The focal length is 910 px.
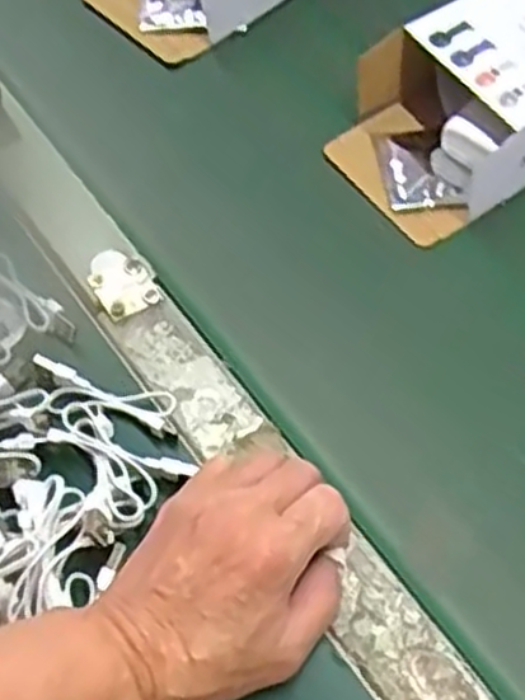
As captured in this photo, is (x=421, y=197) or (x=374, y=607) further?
(x=421, y=197)

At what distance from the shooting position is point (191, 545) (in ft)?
1.229

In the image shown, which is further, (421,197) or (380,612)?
(421,197)

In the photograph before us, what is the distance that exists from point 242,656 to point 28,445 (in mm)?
147

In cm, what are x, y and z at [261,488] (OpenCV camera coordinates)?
(0.0, 6.0, 39.2)

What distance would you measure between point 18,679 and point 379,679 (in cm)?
16.0

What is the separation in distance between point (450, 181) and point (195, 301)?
0.175m

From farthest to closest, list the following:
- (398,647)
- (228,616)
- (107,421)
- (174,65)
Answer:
(174,65), (107,421), (398,647), (228,616)

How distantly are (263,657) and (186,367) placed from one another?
0.166 m

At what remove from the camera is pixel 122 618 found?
361mm

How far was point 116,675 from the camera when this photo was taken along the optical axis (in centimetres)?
34.1

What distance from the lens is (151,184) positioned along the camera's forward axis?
539 millimetres

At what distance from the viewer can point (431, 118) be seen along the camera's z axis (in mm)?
565

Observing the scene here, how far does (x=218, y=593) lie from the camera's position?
1.188ft

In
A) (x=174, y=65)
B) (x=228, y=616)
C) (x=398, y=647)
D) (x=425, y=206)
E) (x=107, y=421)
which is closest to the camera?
(x=228, y=616)

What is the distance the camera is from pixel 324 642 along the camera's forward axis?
393 millimetres

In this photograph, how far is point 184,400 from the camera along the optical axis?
0.462m

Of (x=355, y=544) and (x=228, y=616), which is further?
(x=355, y=544)

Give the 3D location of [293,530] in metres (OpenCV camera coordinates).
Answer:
(0.013, 0.075, 0.374)

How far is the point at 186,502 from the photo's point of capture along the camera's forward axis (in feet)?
1.293

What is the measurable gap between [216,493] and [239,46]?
0.340 meters

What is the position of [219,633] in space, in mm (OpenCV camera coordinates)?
(-17, 113, 358)

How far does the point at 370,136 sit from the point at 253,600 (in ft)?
1.028
